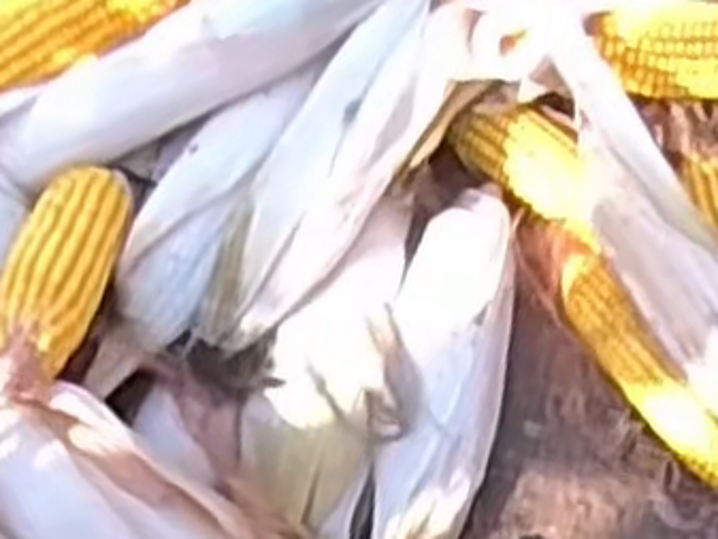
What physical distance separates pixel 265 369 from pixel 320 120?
0.410ft

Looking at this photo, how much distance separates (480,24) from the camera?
749 millimetres

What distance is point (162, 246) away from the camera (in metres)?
0.73

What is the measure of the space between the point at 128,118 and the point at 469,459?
24.0 cm

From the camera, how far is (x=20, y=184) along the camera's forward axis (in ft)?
2.55

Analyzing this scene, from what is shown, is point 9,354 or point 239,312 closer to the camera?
point 9,354

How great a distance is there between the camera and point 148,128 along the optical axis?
767mm

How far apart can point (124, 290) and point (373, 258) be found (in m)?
0.12

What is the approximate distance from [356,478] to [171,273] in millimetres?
133

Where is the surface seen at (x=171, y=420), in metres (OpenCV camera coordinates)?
(-0.086, 0.070, 0.708)

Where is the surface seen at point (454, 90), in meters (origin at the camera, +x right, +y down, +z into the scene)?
(0.050, -0.093, 0.773)

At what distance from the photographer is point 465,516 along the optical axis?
715 millimetres

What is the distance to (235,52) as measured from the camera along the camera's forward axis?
2.497 feet

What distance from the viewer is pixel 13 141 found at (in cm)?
78.1

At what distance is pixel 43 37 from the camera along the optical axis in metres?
0.78

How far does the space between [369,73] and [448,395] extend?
0.541ft

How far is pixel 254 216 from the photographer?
28.96 inches

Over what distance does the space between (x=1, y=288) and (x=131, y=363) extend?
0.263 ft

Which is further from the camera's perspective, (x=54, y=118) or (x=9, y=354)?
(x=54, y=118)

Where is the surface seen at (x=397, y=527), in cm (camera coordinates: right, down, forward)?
(1.8, 12.1, 70.5)
